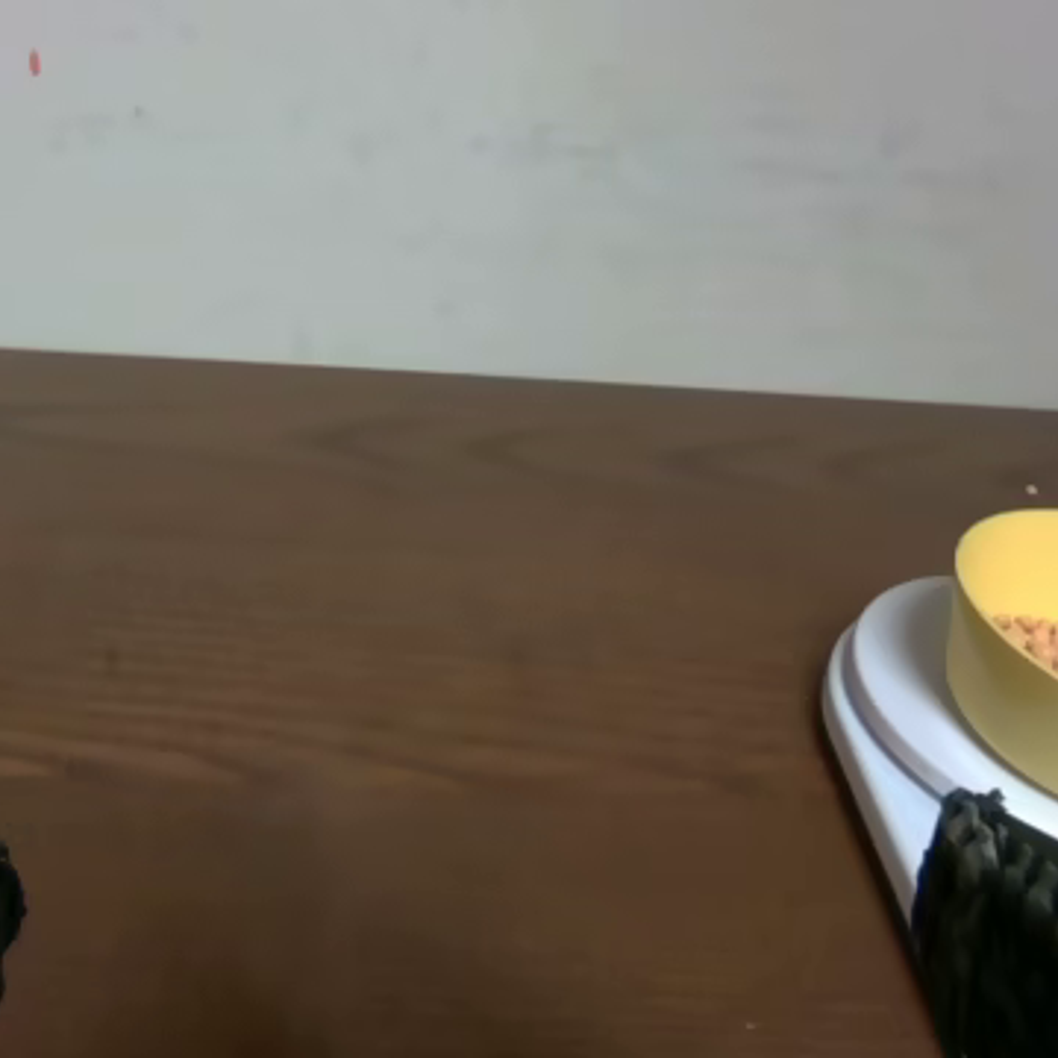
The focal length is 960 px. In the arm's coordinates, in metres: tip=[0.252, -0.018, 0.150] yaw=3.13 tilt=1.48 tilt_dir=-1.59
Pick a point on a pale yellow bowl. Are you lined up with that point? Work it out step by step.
Pale yellow bowl: at (1047, 562)
Where the gripper would land, going straight down: below the picture
Error right in the picture ≈ 0.216 m
Error up in the picture ≈ 0.222 m
Picture right, in the arm's axes = (cos(yaw), sin(yaw)) = (cos(3.13), sin(3.13)) = (-1.000, 0.012)
Picture up, in the arm's axes = (-sin(yaw), cos(yaw)) = (-0.012, -1.000)
Move = error right · picture right + error up · picture up = 0.216 · (-1.000, 0.012) + 0.222 · (-0.012, -1.000) = (-0.219, -0.219) m
New position = tip + move = (0.252, -0.018) + (-0.219, -0.219) = (0.033, -0.237) m
Length of the move = √((-0.219)² + (-0.219)²) = 0.310 m
Lined up (within 0.02 m)? 0.310 ≥ 0.02, so no
